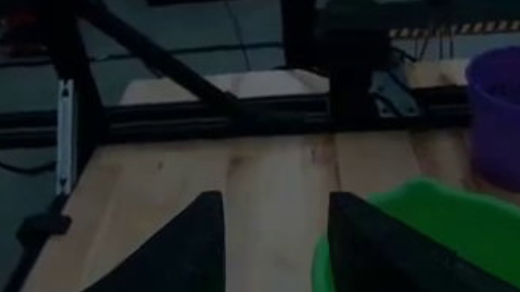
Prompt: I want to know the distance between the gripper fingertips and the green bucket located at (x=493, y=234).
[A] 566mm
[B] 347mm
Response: B

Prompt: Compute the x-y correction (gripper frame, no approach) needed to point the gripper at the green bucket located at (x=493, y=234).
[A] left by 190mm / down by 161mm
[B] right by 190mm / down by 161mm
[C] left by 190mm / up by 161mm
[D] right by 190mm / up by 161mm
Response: B

